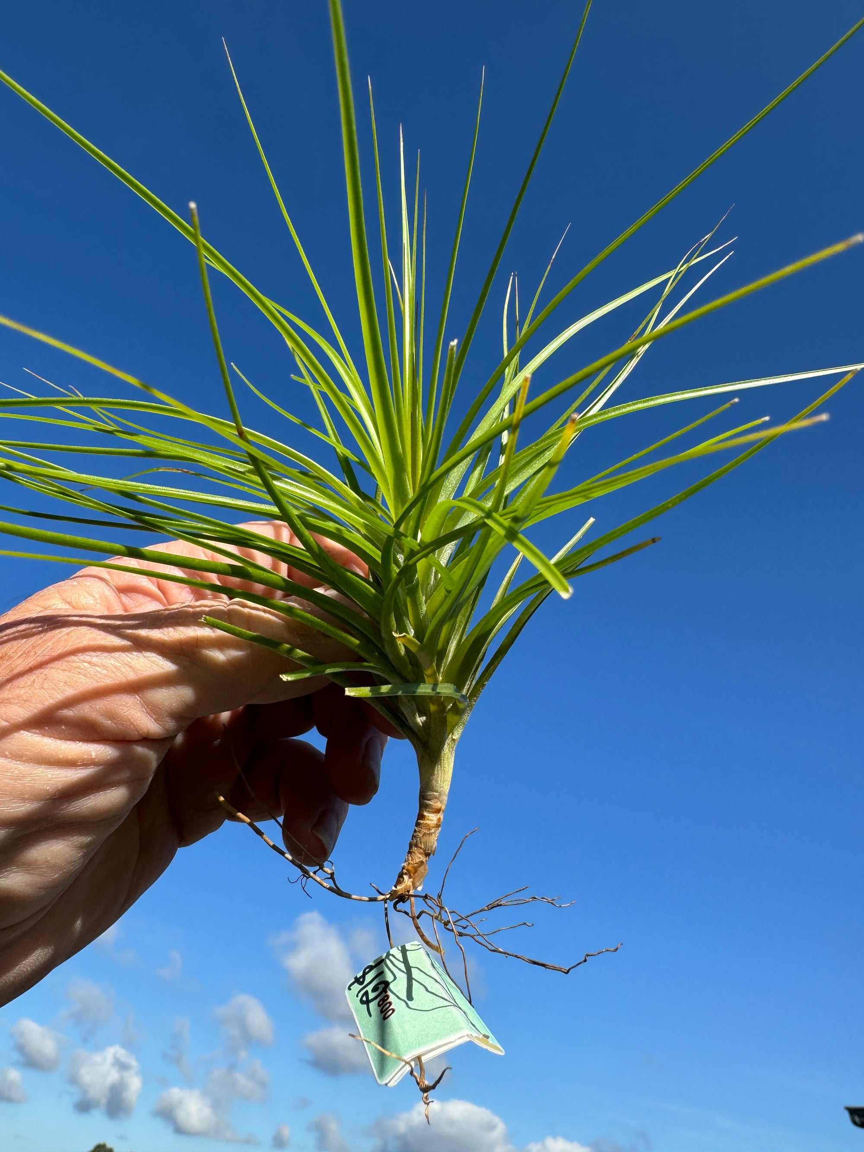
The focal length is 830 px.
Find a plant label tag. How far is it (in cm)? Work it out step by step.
Location: (411, 1011)
Edge pixels: (353, 979), (501, 1055)
Size in pixels = √((501 − 353)² + (1055 − 979)²) = 166 px
Physical size ≈ 3.3 cm
Depth = focal length × physical size ÷ size in pixels = 830 × 3.3 ÷ 166 = 16.5 cm
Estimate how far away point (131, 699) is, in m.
0.17
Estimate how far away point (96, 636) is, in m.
0.17
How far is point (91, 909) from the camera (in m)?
0.22
